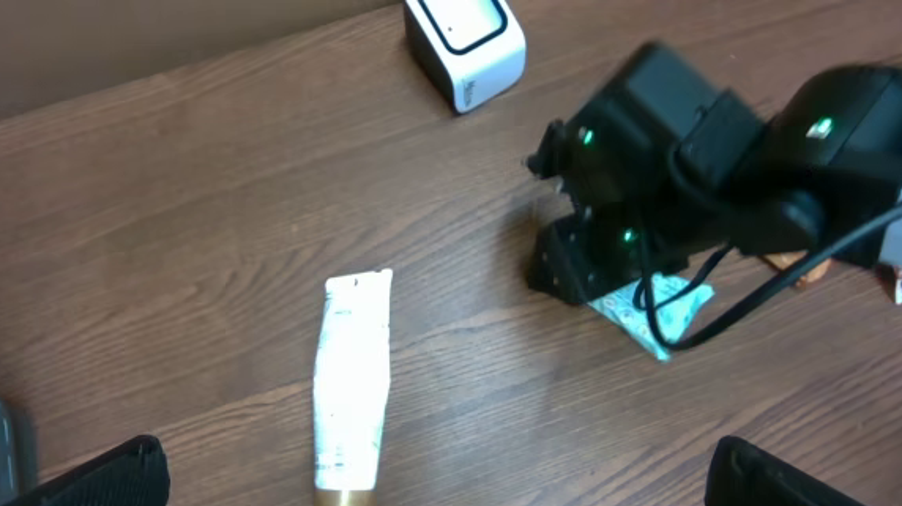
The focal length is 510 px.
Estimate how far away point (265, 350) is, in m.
0.482
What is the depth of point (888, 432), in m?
0.457
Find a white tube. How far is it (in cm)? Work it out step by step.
Position in the image: (352, 357)
Opposite edges: (313, 395), (386, 397)
Size in the image = √((386 − 313)² + (397 − 395)²) = 73 px
Actual size ≈ 6.2 cm
Distance = focal length × actual size / size in the image = 510 × 6.2 / 73 = 43.3 cm
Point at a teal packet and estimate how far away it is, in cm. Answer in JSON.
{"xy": [628, 317], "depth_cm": 47.7}
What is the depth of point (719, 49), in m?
0.575
